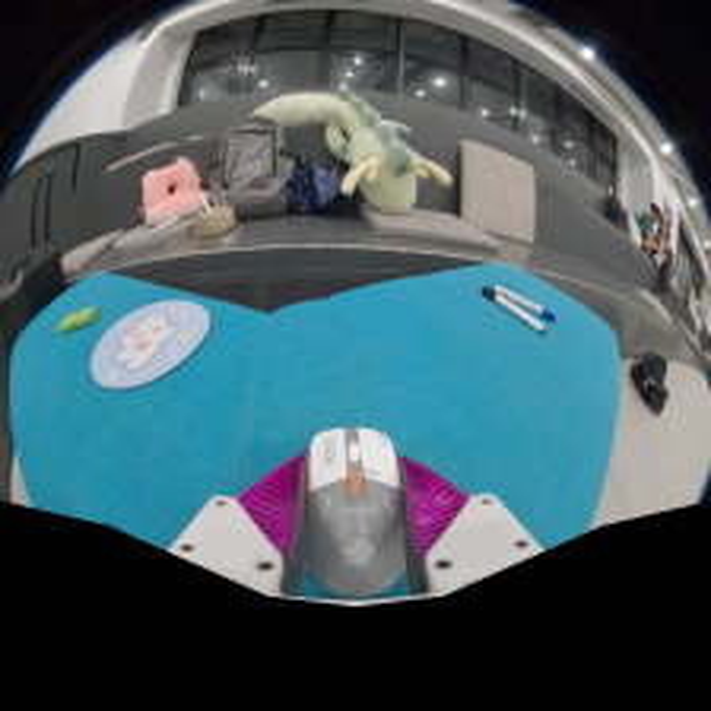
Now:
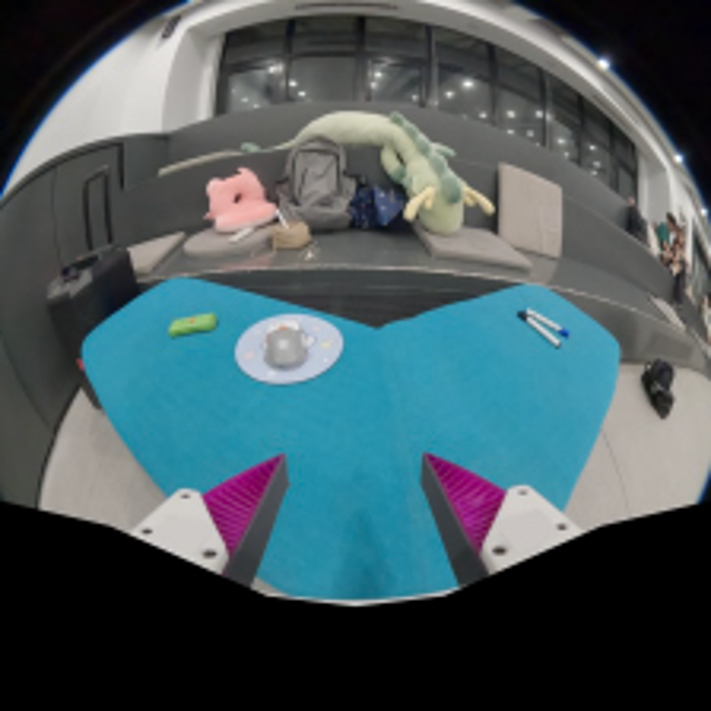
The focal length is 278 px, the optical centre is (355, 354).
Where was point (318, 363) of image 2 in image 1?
[166, 360]
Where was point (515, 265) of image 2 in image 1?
[480, 244]
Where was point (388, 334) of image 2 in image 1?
[280, 319]
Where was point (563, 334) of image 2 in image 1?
[547, 318]
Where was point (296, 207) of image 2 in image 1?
[225, 192]
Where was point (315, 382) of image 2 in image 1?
[152, 387]
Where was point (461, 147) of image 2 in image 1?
[421, 129]
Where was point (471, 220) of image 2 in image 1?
[428, 200]
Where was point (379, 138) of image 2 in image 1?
[322, 115]
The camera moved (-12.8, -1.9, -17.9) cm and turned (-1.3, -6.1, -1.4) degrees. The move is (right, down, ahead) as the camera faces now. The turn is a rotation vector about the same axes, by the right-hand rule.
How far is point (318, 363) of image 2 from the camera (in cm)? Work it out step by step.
Same point in image 1: (166, 360)
Lens distortion: too large to triangulate
Depth ≈ 46.6 cm
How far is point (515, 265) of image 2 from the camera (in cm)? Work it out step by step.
Same point in image 1: (480, 244)
Lens distortion: too large to triangulate
Depth ≈ 93.3 cm
